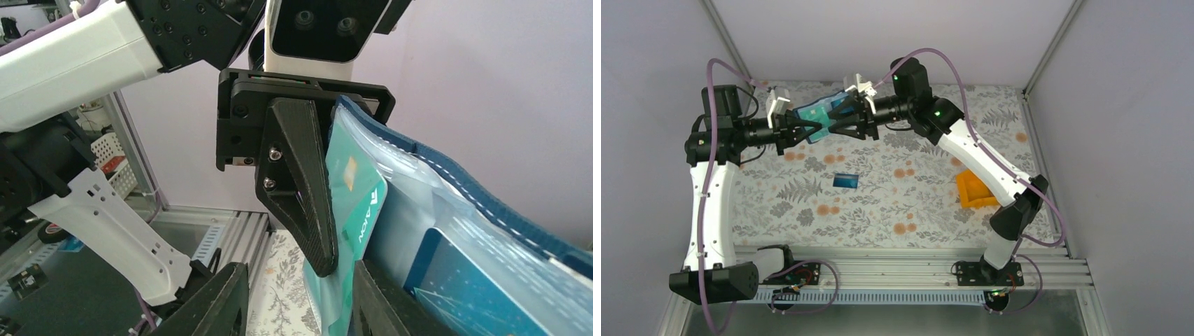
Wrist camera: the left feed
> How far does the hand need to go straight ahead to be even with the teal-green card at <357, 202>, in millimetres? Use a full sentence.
Projected onto the approach axis, the distance from the fingertips to the teal-green card at <357, 202> comes to 18 mm.
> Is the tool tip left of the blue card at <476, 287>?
yes
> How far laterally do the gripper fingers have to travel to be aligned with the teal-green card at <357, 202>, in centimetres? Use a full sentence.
The horizontal offset in the image from the tool tip to the teal-green card at <357, 202> is 2 cm right.
